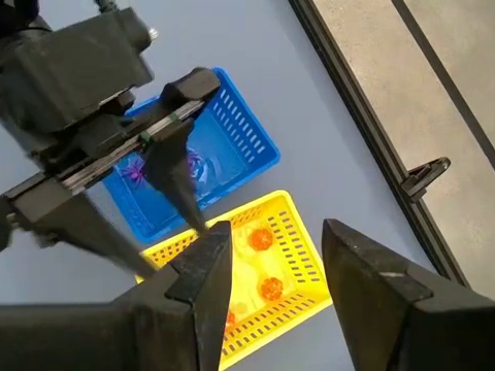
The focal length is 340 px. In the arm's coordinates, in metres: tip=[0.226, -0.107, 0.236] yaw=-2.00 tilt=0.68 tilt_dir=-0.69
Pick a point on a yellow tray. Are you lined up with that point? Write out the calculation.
Yellow tray: pixel (290, 263)
Where the gripper would land if it went straight down: (203, 270)
Error right in the image ≈ 0.090 m
Error up in the image ≈ 0.008 m
Image right, in the arm's axes = (cos(yaw), sin(yaw)) = (cos(-2.00), sin(-2.00)) = (-0.416, -0.909)
Image up, in the arm's axes = (-sin(yaw), cos(yaw)) = (0.909, -0.416)
Move = error right × image right + error up × image up = 0.090 × (-0.416, -0.909) + 0.008 × (0.909, -0.416) = (-0.030, -0.085) m
Goal = tip + move = (0.226, -0.107) + (-0.030, -0.085) = (0.196, -0.192) m
Length of the move = √((-0.030)² + (-0.085)²) = 0.090 m
Lined up (within 0.02 m)? 0.090 ≥ 0.02, so no
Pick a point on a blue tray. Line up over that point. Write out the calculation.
Blue tray: pixel (232, 149)
Where the gripper would land if it went straight down: (203, 270)
Error right in the image ≈ 0.026 m
Error up in the image ≈ 0.130 m
Image right, in the arm's axes = (cos(yaw), sin(yaw)) = (cos(-2.00), sin(-2.00)) = (-0.416, -0.909)
Image up, in the arm's axes = (-sin(yaw), cos(yaw)) = (0.909, -0.416)
Move = error right × image right + error up × image up = 0.026 × (-0.416, -0.909) + 0.130 × (0.909, -0.416) = (0.107, -0.078) m
Goal = tip + move = (0.226, -0.107) + (0.107, -0.078) = (0.333, -0.185) m
Length of the move = √(0.107² + (-0.078)²) = 0.132 m
Lined up before moving (within 0.02 m)? 0.132 ≥ 0.02, so no
